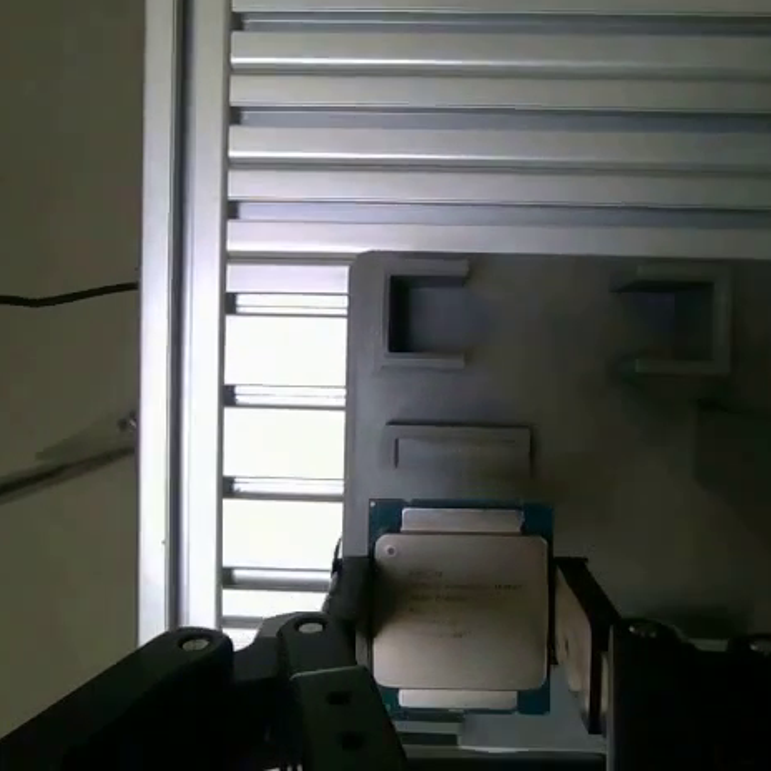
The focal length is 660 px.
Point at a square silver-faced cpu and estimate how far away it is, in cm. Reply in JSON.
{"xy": [462, 597], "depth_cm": 15.7}
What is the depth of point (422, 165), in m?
0.279
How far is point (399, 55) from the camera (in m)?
0.276
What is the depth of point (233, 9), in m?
0.277
